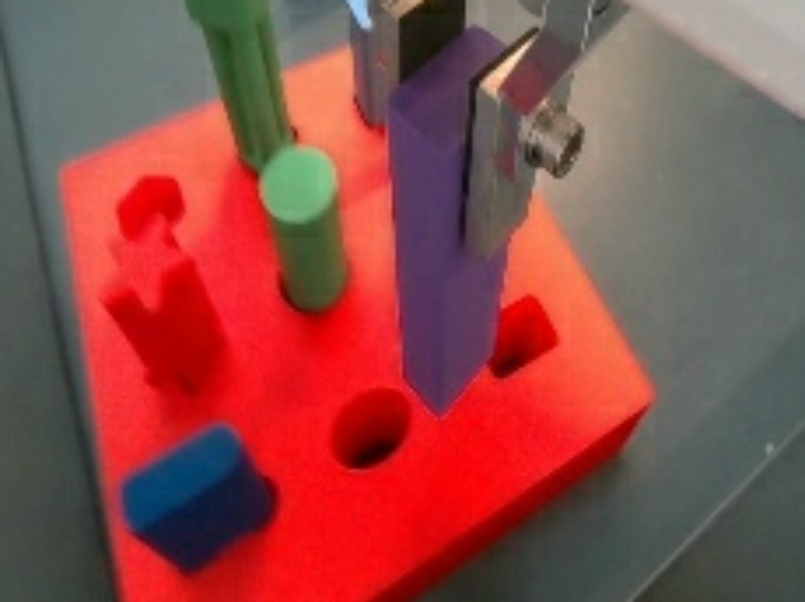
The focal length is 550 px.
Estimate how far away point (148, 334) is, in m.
0.220
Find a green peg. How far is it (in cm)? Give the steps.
Pixel: (299, 190)
Opposite edges: (274, 232), (337, 226)
Apparent size = √((337 - 274)² + (232 - 226)²) = 63 px
Real size ≈ 2.6 cm
Distance from the camera = focal length · real size / apparent size = 550 · 2.6 / 63 = 22.7 cm
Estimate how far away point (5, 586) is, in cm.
22.5
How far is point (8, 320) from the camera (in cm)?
29.2
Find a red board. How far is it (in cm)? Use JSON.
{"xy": [344, 547], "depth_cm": 22.1}
